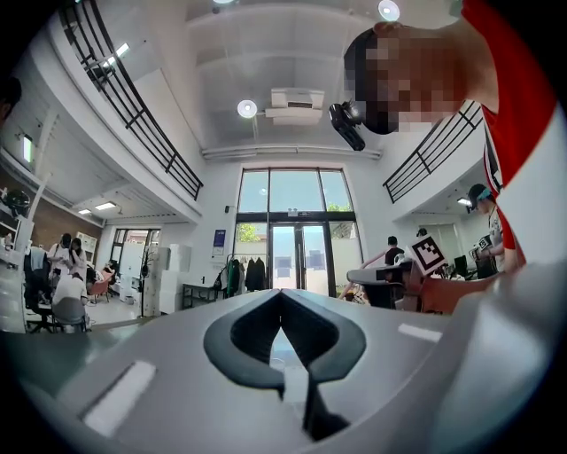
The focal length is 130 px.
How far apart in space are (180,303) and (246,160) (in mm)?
4780

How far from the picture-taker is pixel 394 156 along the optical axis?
3.451m

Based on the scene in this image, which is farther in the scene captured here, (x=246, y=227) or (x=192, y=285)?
(x=246, y=227)

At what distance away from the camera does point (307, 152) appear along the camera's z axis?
427.9 centimetres

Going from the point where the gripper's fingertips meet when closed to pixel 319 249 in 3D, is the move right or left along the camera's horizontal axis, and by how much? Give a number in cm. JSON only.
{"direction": "right", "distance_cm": 106.6}

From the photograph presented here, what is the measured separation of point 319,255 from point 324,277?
63.0 centimetres

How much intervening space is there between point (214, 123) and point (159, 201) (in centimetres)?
366.2

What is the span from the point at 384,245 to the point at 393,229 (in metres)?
0.708

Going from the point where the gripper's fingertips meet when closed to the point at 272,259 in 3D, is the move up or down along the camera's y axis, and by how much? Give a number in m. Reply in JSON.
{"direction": "down", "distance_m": 0.891}

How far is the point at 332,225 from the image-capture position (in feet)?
12.863

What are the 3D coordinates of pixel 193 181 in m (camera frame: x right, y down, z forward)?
(-2.706, -1.345, 3.591)

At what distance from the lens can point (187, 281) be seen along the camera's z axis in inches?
115.55

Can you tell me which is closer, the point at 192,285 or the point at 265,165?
the point at 192,285

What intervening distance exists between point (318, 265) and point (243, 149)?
437.4 centimetres

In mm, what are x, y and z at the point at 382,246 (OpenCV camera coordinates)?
(2998, 630, 3420)

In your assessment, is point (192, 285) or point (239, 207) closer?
point (192, 285)

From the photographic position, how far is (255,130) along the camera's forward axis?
12.592 ft

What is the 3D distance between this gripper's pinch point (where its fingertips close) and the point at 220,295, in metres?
3.624

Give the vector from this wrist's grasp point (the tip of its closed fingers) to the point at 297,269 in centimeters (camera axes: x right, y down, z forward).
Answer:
(41.7, 114.6, 340.5)

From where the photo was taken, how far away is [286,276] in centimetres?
345.5

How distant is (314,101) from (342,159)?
228.7 centimetres

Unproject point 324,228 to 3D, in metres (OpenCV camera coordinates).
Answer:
(1.280, 0.100, 3.866)

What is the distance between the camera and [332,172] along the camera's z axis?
183.16 inches

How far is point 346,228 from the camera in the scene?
389.4cm

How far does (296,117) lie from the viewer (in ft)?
11.281
